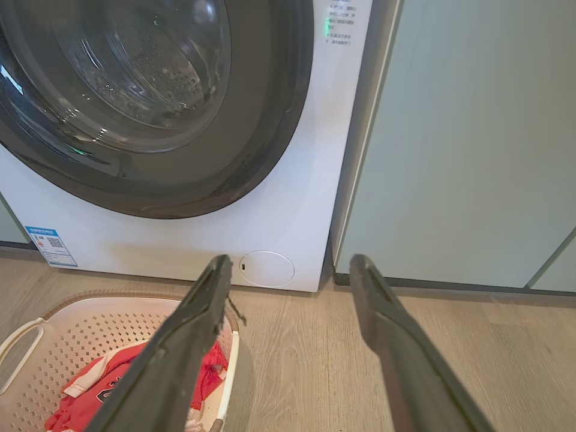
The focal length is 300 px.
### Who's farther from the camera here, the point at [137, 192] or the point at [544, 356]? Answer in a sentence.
Looking at the point at [137, 192] and the point at [544, 356], the one further back is the point at [544, 356].

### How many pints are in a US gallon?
Eight pints

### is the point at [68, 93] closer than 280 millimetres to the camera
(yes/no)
no

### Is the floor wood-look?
Yes, the floor has a light wood-grain look.

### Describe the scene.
A white front-loading washing machine with a dark round door stands beside pale grey-green cabinet panels. On the wood-look floor in front of it is a pale pink basket with red and white fabric inside. Two dark gripper fingers reach in from the bottom of the view.

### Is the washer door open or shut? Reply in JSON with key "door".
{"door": "shut"}

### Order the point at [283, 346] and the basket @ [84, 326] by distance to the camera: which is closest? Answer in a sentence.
Depth-wise, of the point at [283, 346] and the basket @ [84, 326], the nearer is the basket @ [84, 326].

